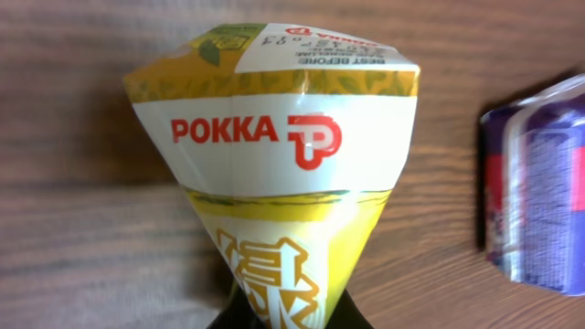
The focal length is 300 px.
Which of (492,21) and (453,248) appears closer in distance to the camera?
(492,21)

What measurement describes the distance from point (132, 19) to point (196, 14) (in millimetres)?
22

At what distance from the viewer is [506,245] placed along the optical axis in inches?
7.66

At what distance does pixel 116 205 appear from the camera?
0.112 metres

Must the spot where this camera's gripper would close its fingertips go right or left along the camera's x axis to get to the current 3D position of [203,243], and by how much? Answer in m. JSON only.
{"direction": "left", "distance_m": 0.038}

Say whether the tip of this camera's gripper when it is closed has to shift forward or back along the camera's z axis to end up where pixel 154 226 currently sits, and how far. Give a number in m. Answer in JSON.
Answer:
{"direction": "forward", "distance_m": 0.025}

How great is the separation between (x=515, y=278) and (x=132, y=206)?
23.5cm

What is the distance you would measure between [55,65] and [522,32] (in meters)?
0.260

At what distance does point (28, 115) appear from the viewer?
0.312ft

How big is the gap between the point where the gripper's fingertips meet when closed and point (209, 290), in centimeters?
6.1

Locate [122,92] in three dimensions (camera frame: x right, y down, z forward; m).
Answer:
(-0.060, -0.025, 0.105)

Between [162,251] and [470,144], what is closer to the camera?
[162,251]

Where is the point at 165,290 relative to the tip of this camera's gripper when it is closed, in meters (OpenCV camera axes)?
(-0.053, 0.020, 0.033)

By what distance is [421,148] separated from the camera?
179mm

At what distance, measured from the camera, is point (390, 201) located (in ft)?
0.579

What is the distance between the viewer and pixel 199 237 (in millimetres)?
129

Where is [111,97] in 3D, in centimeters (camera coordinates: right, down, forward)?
(-6.3, -2.3, 10.4)

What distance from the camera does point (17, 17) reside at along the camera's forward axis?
89mm

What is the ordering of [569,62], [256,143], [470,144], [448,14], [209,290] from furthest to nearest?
[569,62] → [470,144] → [448,14] → [209,290] → [256,143]

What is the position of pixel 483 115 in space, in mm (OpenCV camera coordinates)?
(129, -32, 196)

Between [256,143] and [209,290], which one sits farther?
[209,290]

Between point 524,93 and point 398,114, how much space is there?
219mm

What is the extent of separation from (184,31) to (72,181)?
0.221 feet

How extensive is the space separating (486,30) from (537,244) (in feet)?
0.441

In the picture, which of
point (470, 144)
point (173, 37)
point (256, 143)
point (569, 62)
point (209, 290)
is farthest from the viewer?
point (569, 62)

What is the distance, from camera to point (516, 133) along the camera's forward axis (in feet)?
0.545

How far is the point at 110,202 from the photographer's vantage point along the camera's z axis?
4.37 inches
